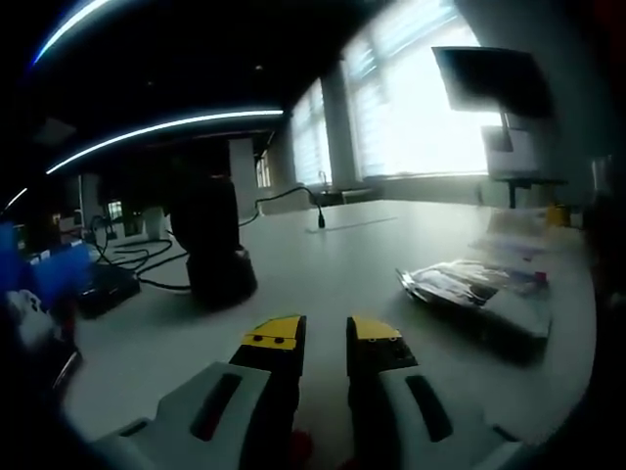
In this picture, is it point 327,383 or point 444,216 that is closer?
point 327,383

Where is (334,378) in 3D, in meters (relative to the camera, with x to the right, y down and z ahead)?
(0.010, 0.099, 0.110)

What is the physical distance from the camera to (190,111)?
8.577 feet

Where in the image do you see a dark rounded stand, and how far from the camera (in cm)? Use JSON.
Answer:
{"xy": [217, 252], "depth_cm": 21.2}

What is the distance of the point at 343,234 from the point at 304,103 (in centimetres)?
365.3

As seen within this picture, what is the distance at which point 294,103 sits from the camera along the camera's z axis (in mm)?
3639

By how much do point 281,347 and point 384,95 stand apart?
218.4 centimetres

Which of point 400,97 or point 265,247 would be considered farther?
point 400,97

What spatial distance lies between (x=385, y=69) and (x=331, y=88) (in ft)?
3.620

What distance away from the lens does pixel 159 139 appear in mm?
2933

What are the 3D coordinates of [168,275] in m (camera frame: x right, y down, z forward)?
(-0.314, 0.099, 0.342)

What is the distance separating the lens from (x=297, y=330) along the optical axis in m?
0.094

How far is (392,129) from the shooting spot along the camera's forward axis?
5.605 feet

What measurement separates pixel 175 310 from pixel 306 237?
40.8 cm

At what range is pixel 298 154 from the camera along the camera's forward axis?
407.3 centimetres

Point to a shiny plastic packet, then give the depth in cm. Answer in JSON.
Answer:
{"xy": [479, 291], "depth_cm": 13.4}

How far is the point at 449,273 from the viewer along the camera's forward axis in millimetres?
181

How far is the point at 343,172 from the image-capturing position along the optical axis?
2602 mm

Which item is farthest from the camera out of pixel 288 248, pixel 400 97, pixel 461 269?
pixel 400 97
